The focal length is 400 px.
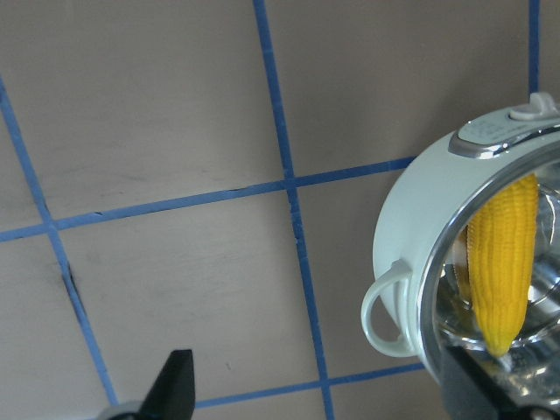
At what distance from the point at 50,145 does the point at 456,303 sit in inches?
15.94

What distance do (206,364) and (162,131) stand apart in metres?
0.26

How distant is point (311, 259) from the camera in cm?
41.9

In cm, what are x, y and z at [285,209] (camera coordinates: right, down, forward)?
(0.2, 0.0, 40.3)

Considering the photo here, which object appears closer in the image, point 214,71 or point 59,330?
point 214,71

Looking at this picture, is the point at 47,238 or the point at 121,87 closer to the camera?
the point at 121,87

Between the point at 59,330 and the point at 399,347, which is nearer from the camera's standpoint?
the point at 399,347

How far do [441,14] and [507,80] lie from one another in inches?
3.48

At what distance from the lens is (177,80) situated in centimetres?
36.5

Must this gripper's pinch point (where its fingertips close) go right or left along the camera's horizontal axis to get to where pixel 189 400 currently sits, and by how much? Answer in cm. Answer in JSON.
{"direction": "left", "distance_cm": 4.4}

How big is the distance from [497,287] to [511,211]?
0.222 feet

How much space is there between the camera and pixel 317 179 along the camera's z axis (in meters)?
0.40

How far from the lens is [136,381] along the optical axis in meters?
0.45

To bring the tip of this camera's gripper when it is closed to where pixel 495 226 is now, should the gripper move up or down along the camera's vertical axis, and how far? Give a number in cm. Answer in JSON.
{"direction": "up", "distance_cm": 4.5}

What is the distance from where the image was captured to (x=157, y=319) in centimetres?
43.2

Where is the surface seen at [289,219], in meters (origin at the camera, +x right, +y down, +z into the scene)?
(0.005, 0.010, 0.406)

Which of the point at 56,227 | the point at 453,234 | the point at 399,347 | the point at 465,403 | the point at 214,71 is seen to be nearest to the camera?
the point at 465,403

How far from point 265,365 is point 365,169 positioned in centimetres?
24.3

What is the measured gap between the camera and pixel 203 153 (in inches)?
15.12

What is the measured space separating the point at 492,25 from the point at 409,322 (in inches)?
10.76

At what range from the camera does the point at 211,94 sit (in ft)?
1.21

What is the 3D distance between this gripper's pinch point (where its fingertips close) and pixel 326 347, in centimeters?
30.8

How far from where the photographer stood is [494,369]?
36.0cm

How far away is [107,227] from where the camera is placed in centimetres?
40.1

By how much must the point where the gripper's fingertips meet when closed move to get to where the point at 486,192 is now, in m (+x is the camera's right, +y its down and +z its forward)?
(0.121, -0.070, 0.105)

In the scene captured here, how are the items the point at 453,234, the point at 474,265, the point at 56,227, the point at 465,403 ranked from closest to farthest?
the point at 465,403 < the point at 453,234 < the point at 474,265 < the point at 56,227

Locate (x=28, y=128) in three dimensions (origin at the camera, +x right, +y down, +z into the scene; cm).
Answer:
(-23.5, -7.5, 37.1)
